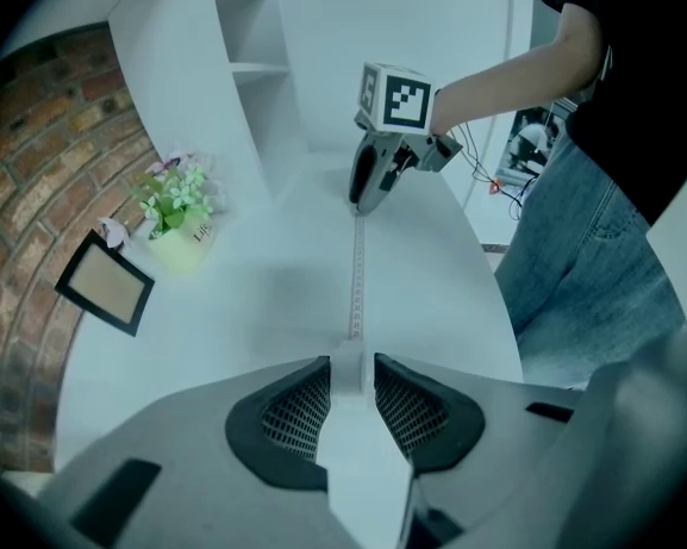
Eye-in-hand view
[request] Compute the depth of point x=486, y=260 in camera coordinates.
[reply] 21.4 cm
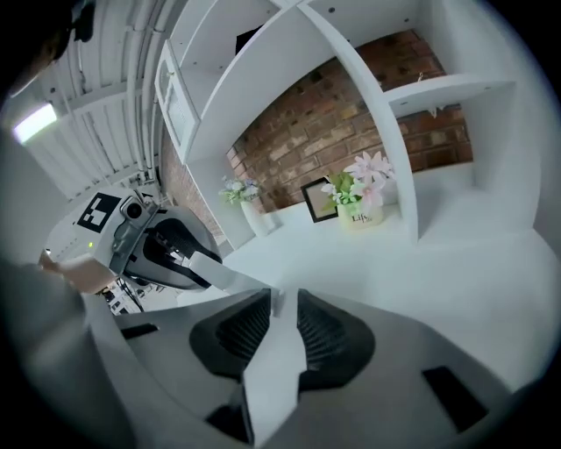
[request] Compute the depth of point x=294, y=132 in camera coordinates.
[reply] 47.7 cm
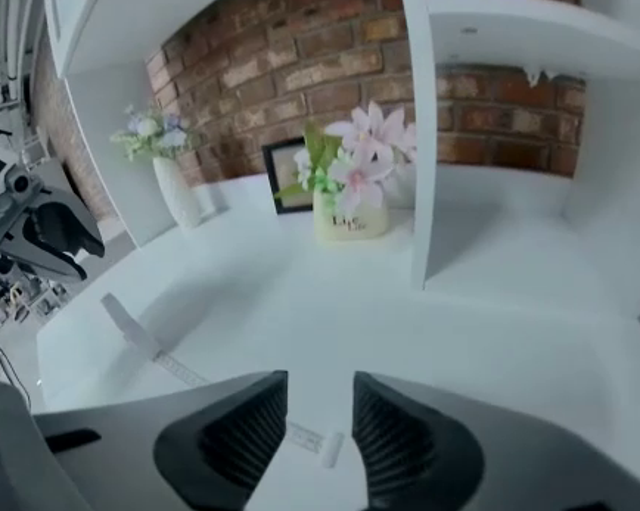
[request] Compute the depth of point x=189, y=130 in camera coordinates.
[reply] 46.1 cm
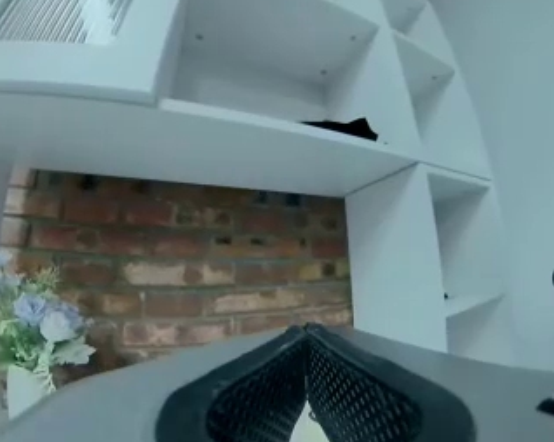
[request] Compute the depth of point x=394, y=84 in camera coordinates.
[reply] 42.9 cm
